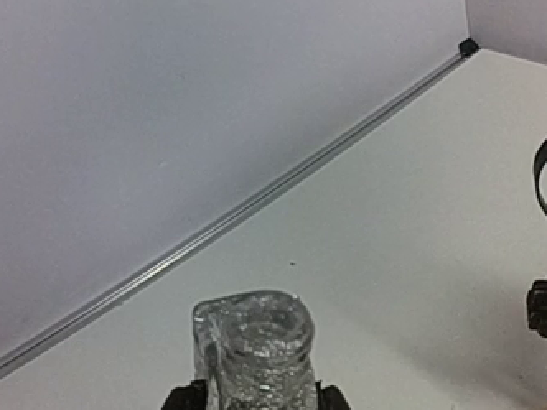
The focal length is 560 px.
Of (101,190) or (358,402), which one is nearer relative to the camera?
(358,402)

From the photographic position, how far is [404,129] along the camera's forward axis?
69.9 centimetres

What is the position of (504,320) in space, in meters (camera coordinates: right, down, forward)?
(0.196, 0.103, 0.448)

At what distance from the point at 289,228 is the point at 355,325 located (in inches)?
6.21

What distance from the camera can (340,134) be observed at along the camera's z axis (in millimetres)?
748

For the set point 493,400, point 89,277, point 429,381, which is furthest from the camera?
point 89,277

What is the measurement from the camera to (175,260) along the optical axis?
2.062 feet

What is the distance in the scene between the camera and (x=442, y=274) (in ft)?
1.667

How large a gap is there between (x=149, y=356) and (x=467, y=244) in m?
0.325

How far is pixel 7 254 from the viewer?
539mm

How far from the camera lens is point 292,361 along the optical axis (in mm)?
89

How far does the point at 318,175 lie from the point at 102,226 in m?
0.260

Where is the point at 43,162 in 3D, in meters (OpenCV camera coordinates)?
(-0.228, -0.038, 0.525)

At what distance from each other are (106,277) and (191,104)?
22.0cm

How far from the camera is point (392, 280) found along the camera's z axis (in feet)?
1.707

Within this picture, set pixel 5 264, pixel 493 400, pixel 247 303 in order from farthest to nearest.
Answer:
pixel 5 264 → pixel 493 400 → pixel 247 303

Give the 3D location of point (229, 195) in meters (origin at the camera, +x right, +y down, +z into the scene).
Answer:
(-0.053, -0.012, 0.679)

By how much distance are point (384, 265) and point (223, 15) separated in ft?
1.021

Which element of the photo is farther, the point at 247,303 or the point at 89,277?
the point at 89,277

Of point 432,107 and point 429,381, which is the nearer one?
point 429,381

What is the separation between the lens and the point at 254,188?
2.289 ft

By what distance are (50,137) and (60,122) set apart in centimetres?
1.8

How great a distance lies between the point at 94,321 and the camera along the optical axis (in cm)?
57.8
